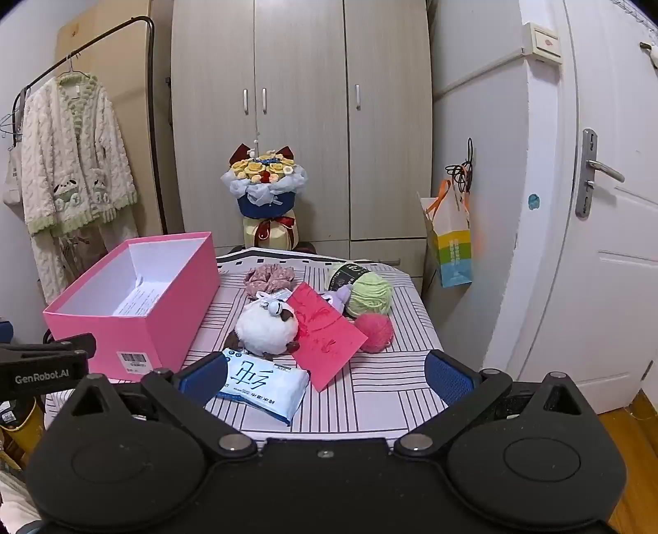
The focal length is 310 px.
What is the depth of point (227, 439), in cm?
5.6
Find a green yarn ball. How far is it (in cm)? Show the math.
Pixel: (371, 291)
Edge pixels: (352, 291), (390, 304)
Span in pixels = √((390 - 352)² + (304 - 291)²) = 40 px
Physical span ≈ 6.6 cm
Distance = focal length × physical span / span in pixels = 310 × 6.6 / 40 = 51.1 cm
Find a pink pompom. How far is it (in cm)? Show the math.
Pixel: (378, 327)
Edge pixels: (370, 313), (380, 351)
Span in pixels = √((380 - 370)² + (351 - 313)²) = 39 px
Physical span ≈ 5.7 cm
Distance = focal length × physical span / span in pixels = 310 × 5.7 / 39 = 45.3 cm
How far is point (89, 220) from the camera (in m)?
0.934
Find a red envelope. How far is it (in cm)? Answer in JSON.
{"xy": [330, 340], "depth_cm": 39.5}
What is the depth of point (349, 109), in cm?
105.6
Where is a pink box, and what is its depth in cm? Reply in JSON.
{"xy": [142, 301], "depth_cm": 54.0}
